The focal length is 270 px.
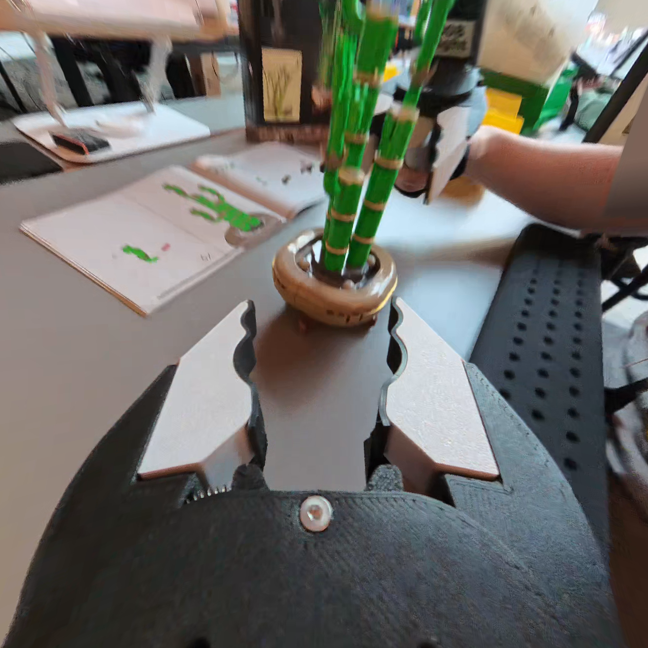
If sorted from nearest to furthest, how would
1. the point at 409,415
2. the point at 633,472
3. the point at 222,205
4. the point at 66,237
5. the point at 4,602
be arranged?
the point at 409,415 < the point at 4,602 < the point at 633,472 < the point at 66,237 < the point at 222,205

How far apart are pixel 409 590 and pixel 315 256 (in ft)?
0.66

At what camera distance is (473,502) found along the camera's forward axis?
55 millimetres

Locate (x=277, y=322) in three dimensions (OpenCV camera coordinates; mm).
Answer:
(-41, -2, 238)

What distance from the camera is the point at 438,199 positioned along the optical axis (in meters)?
0.44

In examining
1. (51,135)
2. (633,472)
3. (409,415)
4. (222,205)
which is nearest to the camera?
(409,415)

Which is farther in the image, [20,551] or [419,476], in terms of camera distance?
[20,551]

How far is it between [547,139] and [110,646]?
1.07 meters

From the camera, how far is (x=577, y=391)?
21.4 centimetres

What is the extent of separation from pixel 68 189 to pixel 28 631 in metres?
0.42

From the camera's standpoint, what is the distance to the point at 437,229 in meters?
0.38

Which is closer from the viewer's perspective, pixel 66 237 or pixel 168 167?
pixel 66 237

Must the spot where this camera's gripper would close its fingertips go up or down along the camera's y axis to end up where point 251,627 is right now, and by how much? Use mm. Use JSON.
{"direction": "down", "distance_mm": 57}

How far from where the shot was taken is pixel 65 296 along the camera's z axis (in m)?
0.22

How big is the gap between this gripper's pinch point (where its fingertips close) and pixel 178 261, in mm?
187

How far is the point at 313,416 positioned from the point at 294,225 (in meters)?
0.24

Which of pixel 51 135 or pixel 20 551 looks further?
pixel 51 135

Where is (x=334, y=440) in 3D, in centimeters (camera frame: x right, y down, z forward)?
(0.7, 7.8, 18.3)

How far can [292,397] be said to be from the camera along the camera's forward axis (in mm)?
197

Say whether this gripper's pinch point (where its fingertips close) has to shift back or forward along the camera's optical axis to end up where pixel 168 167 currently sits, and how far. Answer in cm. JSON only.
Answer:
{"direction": "forward", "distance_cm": 20.2}

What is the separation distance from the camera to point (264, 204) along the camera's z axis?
1.148ft

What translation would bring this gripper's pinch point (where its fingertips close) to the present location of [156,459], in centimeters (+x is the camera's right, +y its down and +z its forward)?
(-3.8, 4.6, -9.0)

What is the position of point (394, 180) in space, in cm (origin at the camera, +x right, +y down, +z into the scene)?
(4.3, -8.8, 16.7)

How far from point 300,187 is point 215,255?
192mm

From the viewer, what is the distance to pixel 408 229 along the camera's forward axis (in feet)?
1.21

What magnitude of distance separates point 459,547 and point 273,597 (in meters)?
0.03

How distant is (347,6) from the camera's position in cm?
13.0
